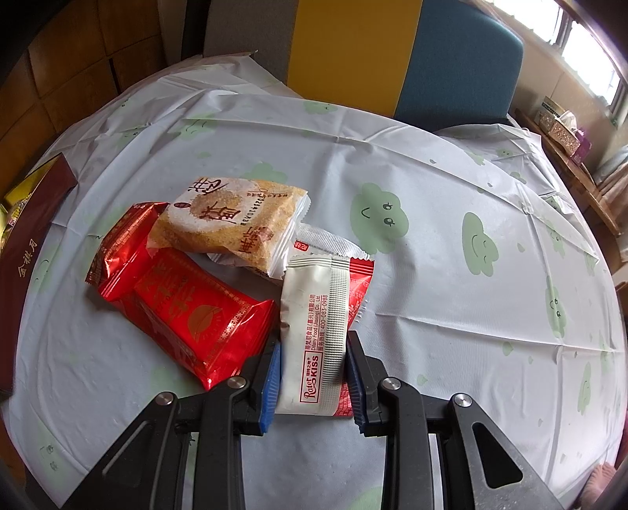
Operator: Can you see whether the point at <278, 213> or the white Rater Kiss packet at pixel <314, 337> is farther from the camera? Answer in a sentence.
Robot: From the camera's viewpoint, the farther of the point at <278, 213> and the white Rater Kiss packet at pixel <314, 337> is the point at <278, 213>.
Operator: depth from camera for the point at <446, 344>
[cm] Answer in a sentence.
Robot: Looking through the camera, the point at <446, 344> is about 13.1 cm away.
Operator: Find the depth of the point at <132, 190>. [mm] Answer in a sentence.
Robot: The estimated depth of the point at <132, 190> from the camera is 165 mm.
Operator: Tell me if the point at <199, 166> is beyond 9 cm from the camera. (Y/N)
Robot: Y
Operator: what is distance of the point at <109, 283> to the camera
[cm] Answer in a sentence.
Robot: The depth of the point at <109, 283> is 10.8 cm.
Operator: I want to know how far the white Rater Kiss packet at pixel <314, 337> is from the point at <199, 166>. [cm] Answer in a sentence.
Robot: Between the white Rater Kiss packet at pixel <314, 337> and the point at <199, 166>, the distance is 17.6 cm.
